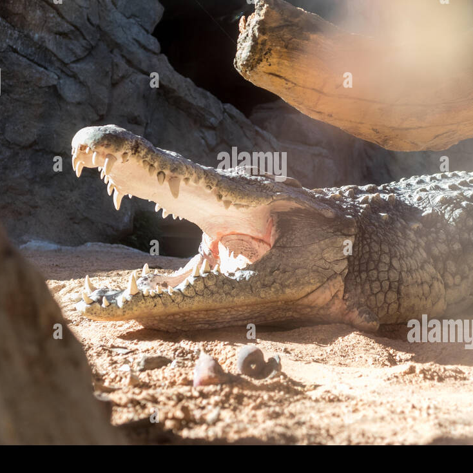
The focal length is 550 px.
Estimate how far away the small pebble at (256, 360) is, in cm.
204.3
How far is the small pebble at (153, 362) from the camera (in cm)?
217.0
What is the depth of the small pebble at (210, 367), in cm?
180.0
